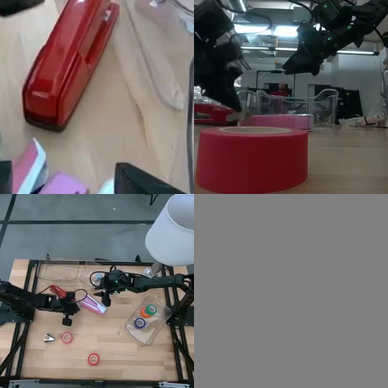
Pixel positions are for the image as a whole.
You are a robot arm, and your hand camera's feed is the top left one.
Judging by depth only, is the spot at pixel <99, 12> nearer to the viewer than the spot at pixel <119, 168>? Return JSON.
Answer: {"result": false}
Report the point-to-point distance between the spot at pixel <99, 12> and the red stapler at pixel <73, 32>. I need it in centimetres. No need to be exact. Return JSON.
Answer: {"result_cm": 4}
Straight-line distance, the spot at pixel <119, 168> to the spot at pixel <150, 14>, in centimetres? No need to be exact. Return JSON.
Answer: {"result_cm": 32}
